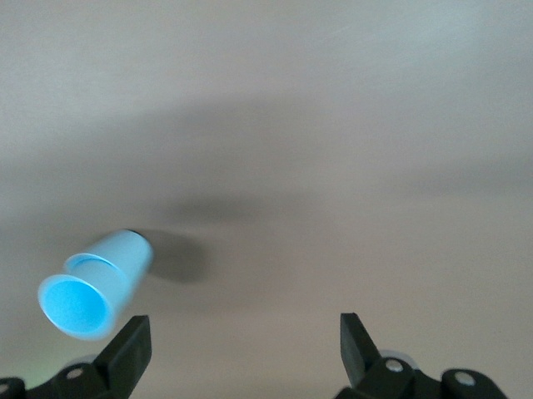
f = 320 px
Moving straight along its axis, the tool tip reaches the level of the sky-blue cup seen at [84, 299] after 0.174m.
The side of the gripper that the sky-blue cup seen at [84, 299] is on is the left.
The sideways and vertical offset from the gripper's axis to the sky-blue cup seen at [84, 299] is 0.185m left and 0.067m down.
